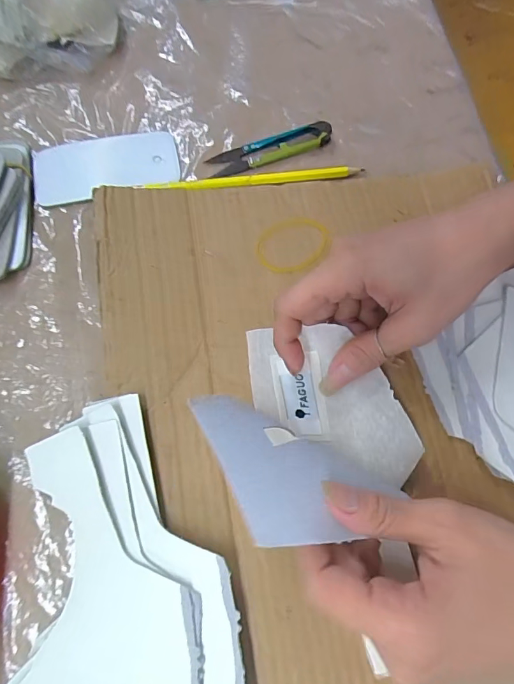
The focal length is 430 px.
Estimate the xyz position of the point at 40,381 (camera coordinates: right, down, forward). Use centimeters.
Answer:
(-13.5, 2.4, 26.6)

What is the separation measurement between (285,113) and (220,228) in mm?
119

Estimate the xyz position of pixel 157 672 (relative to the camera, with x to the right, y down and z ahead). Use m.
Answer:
(-0.048, 0.161, 0.208)

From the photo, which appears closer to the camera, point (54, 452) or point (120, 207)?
point (54, 452)

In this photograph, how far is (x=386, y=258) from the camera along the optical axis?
0.709 ft

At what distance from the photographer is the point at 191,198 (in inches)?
11.99

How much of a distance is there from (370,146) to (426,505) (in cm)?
26.3

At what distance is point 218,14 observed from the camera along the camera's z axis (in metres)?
0.37

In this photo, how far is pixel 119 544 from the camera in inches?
8.86

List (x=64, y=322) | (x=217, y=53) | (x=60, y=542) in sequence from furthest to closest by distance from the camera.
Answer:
(x=217, y=53)
(x=64, y=322)
(x=60, y=542)

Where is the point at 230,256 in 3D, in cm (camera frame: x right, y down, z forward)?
(-1.8, -5.8, 29.3)

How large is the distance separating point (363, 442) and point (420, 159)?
0.720 ft

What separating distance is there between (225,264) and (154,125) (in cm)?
13.5

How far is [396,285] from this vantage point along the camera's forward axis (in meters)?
0.21

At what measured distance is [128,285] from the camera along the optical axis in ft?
0.90

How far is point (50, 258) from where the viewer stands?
293 mm

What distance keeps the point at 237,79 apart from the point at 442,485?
332 mm

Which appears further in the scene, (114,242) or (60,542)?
(114,242)

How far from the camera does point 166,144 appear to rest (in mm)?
323

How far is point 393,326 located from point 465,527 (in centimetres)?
10.0

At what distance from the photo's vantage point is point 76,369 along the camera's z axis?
26.7 centimetres

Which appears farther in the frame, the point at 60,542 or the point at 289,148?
the point at 289,148

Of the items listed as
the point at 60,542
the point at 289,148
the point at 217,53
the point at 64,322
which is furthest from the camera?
the point at 217,53
